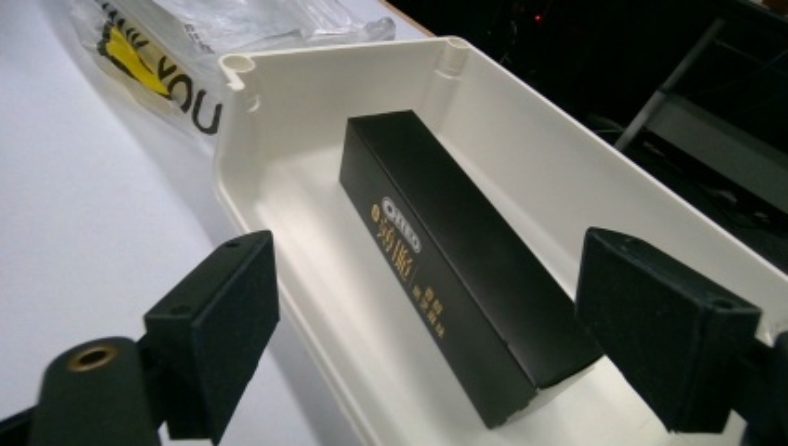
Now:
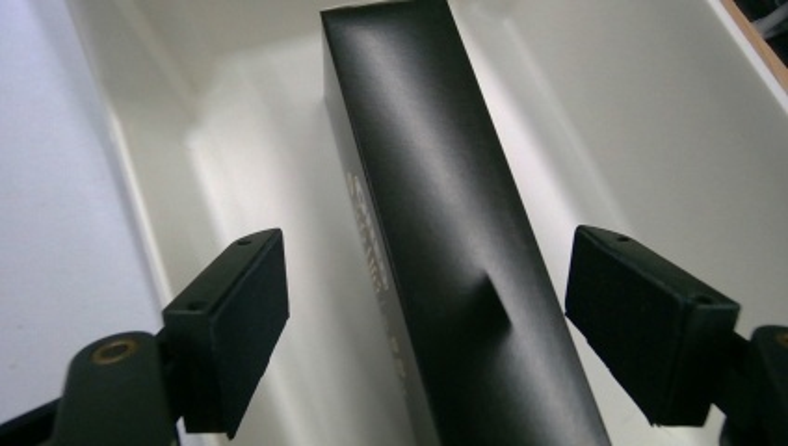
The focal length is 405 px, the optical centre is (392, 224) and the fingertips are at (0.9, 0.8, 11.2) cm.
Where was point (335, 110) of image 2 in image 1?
[353, 179]
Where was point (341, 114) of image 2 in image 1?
[365, 172]
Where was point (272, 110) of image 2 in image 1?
[306, 189]
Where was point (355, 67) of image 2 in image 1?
[377, 141]
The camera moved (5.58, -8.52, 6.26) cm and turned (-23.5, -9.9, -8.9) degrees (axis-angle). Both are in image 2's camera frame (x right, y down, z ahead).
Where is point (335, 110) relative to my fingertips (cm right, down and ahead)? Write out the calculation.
Same point in image 1: (353, 179)
Lens distortion: small
Without the rotation = (353, 179) rotated by (23.5, 9.9, 8.9) degrees = (446, -9)
Disparity in y = -9 - 110 = -119 px
Pixels from centre = -9 - 224 = -233 px
Depth = (focal length · move down - pixels from centre · move ahead) / disparity = (405 · (-8.52) - (-233) · 6.26) / (-119) = (-3450.6 - (-1458.58)) / (-119) = -1992.02 / (-119) = 16.7 cm
Right of the camera = (x - centre x) · depth / focal length = (335 - 392) · 16.7 / 405 = -2.4 cm
Down from the camera = (y - centre y) · depth / focal length = (110 - 224) · 16.7 / 405 = -4.7 cm
From the fingertips = (right, down, depth) - fingertips = (-2.4, -4.7, 16.7) - (0.9, 0.8, 11.2) = (-3.3, -5.5, 5.5) cm
Between the fingers? no
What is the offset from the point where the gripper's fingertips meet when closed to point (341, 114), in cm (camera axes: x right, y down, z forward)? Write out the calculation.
Same point in image 1: (365, 172)
Lens distortion: small
Without the rotation = (365, 172) rotated by (23.5, 9.9, 8.9) degrees = (462, -17)
Disparity in y = -17 - 114 = -131 px
Pixels from centre = -17 - 224 = -241 px
Depth = (focal length · move down - pixels from centre · move ahead) / disparity = (405 · (-8.52) - (-241) · 6.26) / (-131) = (-3450.6 - (-1508.66)) / (-131) = -1941.94 / (-131) = 14.8 cm
Right of the camera = (x - centre x) · depth / focal length = (341 - 392) · 14.8 / 405 = -1.9 cm
Down from the camera = (y - centre y) · depth / focal length = (114 - 224) · 14.8 / 405 = -4.0 cm
From the fingertips = (right, down, depth) - fingertips = (-1.9, -4.0, 14.8) - (0.9, 0.8, 11.2) = (-2.8, -4.8, 3.6) cm
Between the fingers? no
